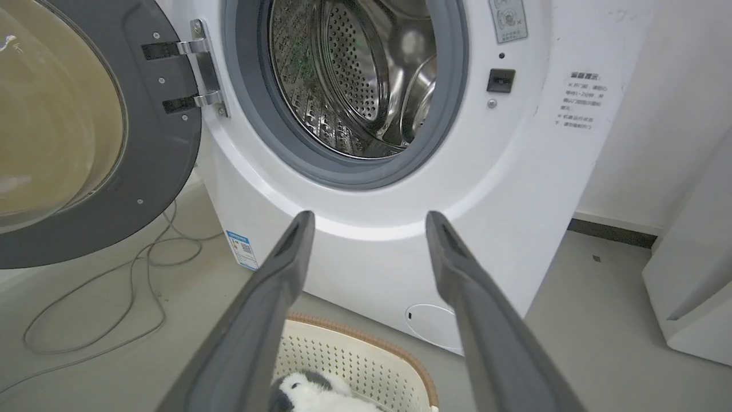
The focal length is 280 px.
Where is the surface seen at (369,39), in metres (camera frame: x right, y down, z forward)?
(0.009, -0.382, 0.659)

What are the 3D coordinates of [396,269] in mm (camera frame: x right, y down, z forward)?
(49, 107, 445)

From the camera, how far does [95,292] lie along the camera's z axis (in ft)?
2.229

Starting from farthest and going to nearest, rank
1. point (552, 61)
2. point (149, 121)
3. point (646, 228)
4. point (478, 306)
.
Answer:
1. point (646, 228)
2. point (149, 121)
3. point (552, 61)
4. point (478, 306)

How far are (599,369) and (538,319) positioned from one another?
0.406 feet

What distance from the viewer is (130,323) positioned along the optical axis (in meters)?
0.604

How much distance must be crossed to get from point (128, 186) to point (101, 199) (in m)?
0.039

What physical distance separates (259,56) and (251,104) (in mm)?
78

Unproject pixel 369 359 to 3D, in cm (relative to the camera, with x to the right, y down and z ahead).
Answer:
(0.6, 23.4, 41.5)

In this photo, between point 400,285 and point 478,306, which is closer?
point 478,306

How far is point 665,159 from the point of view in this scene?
61.3 centimetres

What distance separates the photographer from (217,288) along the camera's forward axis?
0.680 m

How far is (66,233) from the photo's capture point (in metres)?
0.393

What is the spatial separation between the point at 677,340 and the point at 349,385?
59.8cm

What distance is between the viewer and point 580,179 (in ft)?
0.868

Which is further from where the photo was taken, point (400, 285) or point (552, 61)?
point (400, 285)

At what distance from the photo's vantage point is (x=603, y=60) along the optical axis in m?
0.214

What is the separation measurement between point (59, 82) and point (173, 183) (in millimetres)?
186

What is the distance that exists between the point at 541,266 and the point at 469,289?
0.318 meters

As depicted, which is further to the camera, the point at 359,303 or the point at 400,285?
the point at 359,303

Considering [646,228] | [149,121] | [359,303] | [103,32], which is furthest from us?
[646,228]

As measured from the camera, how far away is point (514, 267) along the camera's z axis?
1.143 feet

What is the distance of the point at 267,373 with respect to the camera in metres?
0.067
